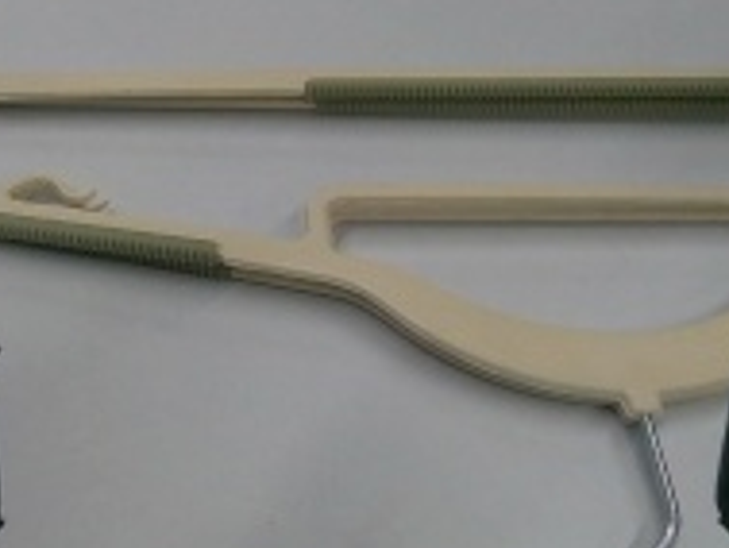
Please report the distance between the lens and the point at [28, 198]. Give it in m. approximately 0.242 metres
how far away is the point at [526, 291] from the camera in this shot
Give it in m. approximately 0.237 metres
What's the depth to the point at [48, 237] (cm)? approximately 22.6 centimetres
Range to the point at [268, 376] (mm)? approximately 208 millimetres
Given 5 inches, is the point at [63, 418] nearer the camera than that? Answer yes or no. no
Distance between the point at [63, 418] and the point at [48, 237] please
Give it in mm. approximately 59 millimetres
